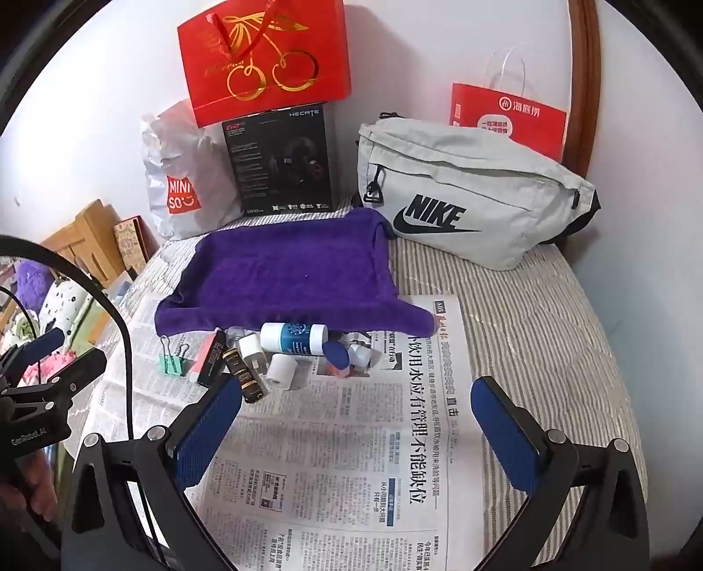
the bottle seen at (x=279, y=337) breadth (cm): 3.5
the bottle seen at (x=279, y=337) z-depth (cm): 29.8
